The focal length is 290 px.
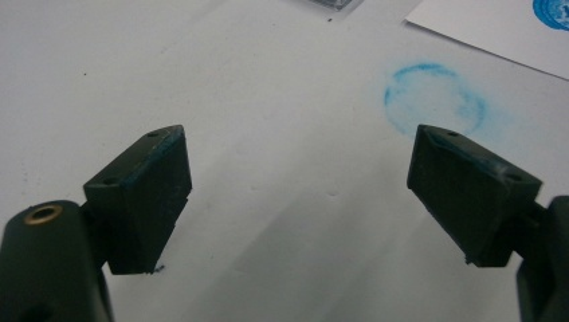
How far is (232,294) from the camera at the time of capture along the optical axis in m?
0.116

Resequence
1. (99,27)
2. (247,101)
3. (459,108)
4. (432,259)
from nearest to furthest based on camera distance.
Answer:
(432,259), (459,108), (247,101), (99,27)

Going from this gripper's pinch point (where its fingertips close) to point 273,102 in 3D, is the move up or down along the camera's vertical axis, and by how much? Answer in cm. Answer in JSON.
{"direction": "up", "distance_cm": 2.7}

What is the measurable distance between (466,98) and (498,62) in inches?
1.18

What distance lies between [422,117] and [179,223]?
126 mm

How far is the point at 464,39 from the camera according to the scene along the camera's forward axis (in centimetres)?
15.8

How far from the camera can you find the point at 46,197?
0.152 m

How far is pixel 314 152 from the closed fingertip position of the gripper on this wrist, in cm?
3.4

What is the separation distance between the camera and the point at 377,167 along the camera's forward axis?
132 millimetres

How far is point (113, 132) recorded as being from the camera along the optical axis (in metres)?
0.167

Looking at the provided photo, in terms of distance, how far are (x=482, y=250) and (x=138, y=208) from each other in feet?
0.281

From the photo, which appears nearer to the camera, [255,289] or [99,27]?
[255,289]

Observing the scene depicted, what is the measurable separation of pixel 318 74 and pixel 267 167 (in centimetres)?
6.3

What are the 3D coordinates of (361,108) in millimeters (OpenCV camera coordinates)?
(39, -27, 148)

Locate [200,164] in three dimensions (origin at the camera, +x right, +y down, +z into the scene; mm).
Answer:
(-43, 2, 148)

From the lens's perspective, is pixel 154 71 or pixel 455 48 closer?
pixel 455 48

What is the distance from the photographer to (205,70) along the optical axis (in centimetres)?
18.0

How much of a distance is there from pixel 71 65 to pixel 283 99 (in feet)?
0.528

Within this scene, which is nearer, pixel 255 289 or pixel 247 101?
pixel 255 289

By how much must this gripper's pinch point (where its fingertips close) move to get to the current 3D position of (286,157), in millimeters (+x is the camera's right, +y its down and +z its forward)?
(-4, 3, 34)

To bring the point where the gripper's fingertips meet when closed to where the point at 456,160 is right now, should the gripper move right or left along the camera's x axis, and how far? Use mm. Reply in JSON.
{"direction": "right", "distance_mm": 42}

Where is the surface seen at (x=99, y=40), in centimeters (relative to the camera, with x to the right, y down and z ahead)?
(-13.6, -8.9, 21.3)

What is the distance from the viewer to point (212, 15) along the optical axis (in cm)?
20.6

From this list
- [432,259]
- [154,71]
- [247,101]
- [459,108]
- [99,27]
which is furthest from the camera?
[99,27]

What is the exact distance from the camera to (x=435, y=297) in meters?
0.105

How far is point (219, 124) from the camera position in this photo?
15.8 centimetres

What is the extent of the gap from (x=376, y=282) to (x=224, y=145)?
9.4 cm
